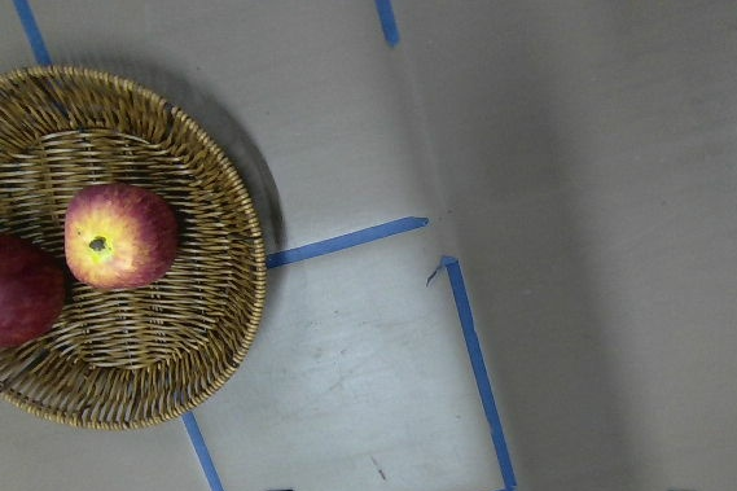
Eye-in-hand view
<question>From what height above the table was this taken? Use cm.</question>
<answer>44 centimeters</answer>
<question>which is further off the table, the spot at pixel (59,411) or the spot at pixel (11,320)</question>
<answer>the spot at pixel (11,320)</answer>
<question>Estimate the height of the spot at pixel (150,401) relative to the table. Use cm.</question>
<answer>2 centimeters</answer>
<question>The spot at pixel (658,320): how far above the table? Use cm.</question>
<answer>0 centimeters</answer>
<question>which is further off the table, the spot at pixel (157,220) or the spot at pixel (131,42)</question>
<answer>the spot at pixel (157,220)</answer>
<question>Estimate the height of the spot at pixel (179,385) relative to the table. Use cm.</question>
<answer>2 centimeters</answer>
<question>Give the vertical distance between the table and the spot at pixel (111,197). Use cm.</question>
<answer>6 centimeters</answer>
